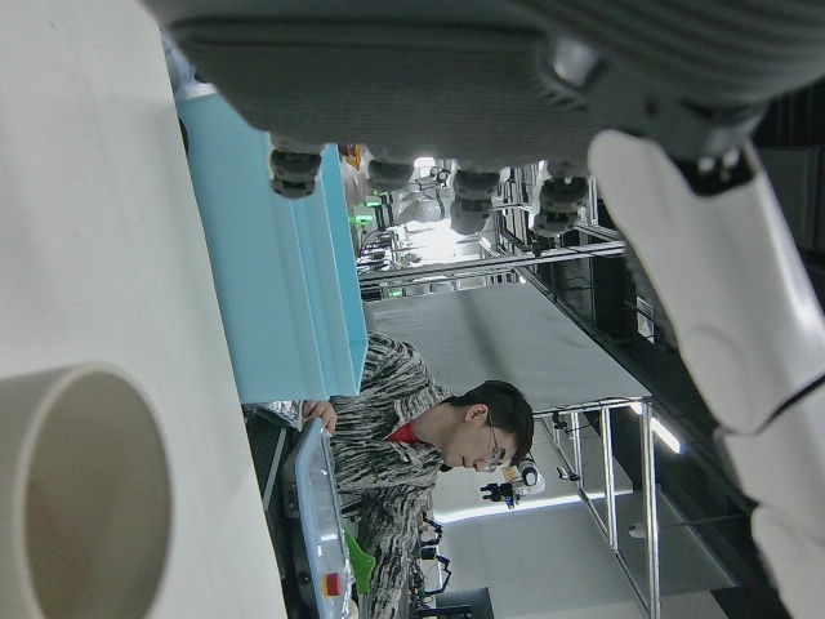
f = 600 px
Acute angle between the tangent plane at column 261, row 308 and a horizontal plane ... 90 deg
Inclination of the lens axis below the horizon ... 1 deg
